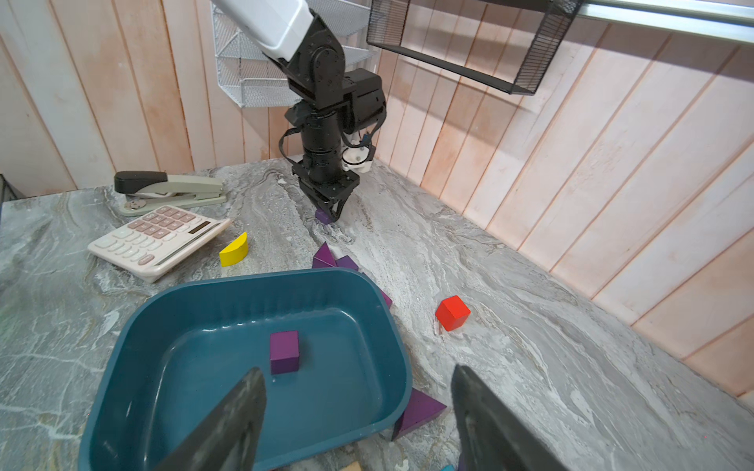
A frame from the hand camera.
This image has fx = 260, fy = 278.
Operator: Which way should the marble slide to get closer to the centre of the photo, left or right?
Robot: left
Operator: If the image were flipped vertically, which would be further left, the yellow half-round block near <234, 252> or the marble?
Robot: the yellow half-round block
